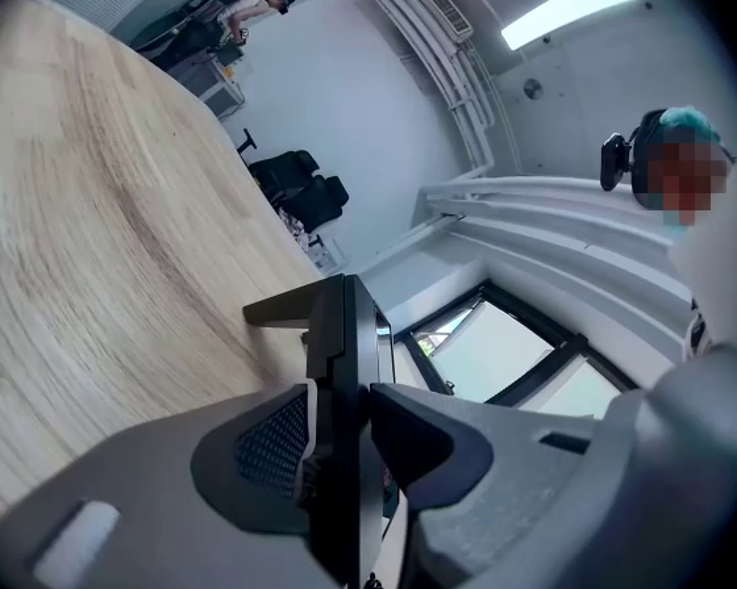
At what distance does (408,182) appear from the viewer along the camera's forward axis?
7.306 feet

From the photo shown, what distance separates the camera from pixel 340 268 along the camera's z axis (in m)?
2.353

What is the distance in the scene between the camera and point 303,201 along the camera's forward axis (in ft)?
6.111

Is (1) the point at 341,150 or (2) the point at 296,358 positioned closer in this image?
(2) the point at 296,358

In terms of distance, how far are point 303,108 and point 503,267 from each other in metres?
2.440

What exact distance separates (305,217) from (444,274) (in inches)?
57.49

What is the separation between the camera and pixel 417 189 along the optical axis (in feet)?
7.536

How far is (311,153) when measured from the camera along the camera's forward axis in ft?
5.966

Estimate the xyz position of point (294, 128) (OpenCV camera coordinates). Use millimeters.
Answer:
(-743, -1771, 1644)

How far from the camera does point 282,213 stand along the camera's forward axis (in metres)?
1.715

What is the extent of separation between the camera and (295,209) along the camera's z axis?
1.854 m

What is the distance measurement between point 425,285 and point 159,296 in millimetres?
1659

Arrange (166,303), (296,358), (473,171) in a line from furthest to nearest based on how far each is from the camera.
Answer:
(473,171) > (296,358) > (166,303)

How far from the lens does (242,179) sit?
313 millimetres

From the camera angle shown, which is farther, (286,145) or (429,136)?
(429,136)

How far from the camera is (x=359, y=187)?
2.121 m

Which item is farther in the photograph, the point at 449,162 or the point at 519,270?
the point at 449,162

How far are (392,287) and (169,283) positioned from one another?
181.4 cm

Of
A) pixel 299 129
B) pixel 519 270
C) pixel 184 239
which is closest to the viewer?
pixel 184 239

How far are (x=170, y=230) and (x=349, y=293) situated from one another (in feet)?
0.474

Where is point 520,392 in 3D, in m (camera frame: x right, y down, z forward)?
(0.821, 0.521, 0.894)

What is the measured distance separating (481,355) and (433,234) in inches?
52.50

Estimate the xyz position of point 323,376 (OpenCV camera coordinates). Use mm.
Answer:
(-25, 47, 106)
